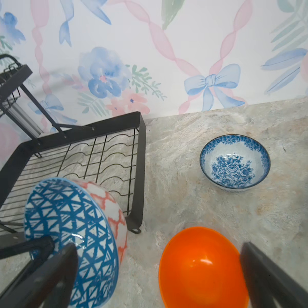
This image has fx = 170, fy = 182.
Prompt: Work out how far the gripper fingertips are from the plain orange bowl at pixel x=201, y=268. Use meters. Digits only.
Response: 0.211

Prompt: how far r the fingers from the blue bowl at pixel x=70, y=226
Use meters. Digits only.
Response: 0.148

